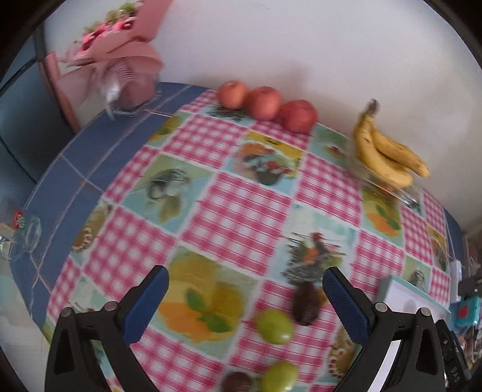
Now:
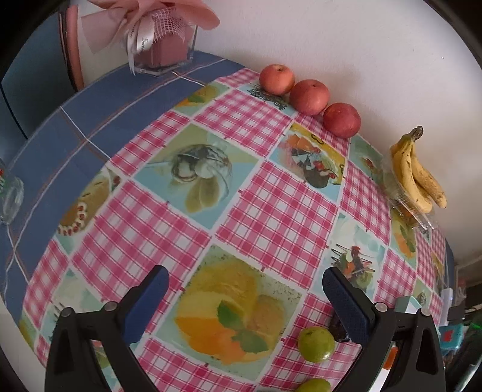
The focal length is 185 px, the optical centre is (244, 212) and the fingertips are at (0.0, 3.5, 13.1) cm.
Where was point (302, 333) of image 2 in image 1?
[262, 315]
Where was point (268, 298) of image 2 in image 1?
[226, 284]
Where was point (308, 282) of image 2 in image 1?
[262, 269]
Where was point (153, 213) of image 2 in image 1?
[136, 227]
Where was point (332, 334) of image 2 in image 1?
[295, 318]
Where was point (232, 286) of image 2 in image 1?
[195, 276]
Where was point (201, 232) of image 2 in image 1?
[170, 237]
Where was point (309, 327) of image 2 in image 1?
[268, 310]
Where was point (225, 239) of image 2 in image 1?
[188, 240]
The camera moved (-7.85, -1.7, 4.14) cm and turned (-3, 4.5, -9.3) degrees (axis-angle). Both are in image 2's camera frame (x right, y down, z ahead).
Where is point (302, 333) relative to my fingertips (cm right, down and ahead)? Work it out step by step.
Match in image 1: (262, 315)
Lens distortion: too large to triangulate
Estimated depth ≈ 15.5 cm
Right of the camera ≈ 6.1 cm
Down from the camera ≈ 12.5 cm
From the fingertips = (right, down, depth) - fingertips = (6.1, 12.5, 15.5) - (0.0, 3.5, 13.1) = (6.1, 9.0, 2.4) cm
Between the fingers? no
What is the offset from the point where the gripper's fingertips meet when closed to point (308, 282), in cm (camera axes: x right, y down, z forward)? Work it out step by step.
Match in image 1: (262, 269)
Lens distortion: too large to triangulate
Estimated depth ≈ 19.4 cm
Right of the camera ≈ 7.4 cm
Down from the camera ≈ 8.1 cm
From the fingertips = (right, down, depth) - fingertips = (7.4, 8.1, 19.4) - (0.0, 3.5, 13.1) = (7.4, 4.6, 6.3) cm
Between the fingers? no
